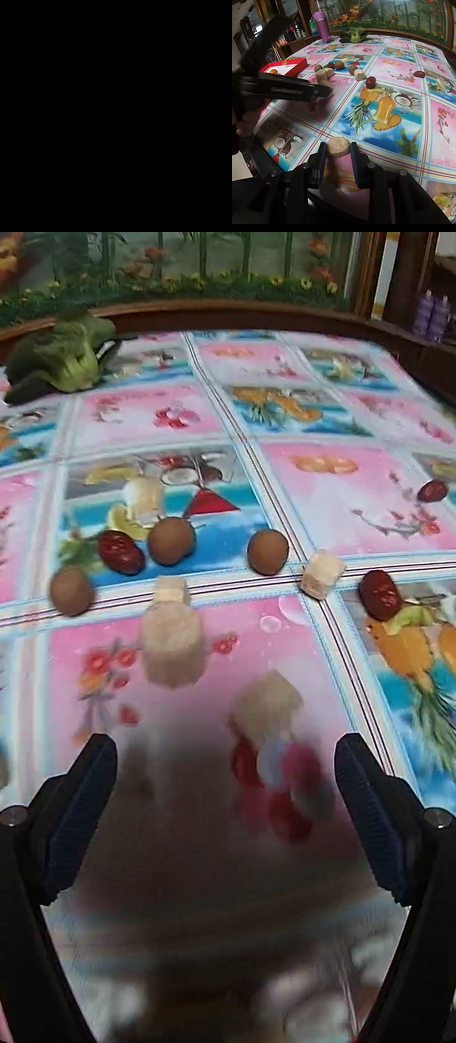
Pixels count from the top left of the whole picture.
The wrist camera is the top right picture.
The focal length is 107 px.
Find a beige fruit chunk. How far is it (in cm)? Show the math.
Location: (337, 145)
Edge pixels: (338, 136), (338, 157)
Apparent size = 157 - 136 = 21 px
Actual size ≈ 2.4 cm
Depth = focal length × actual size / apparent size = 107 × 2.4 / 21 = 12.2 cm
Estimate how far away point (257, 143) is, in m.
0.151
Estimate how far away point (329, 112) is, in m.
0.168
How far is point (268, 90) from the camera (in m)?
0.082
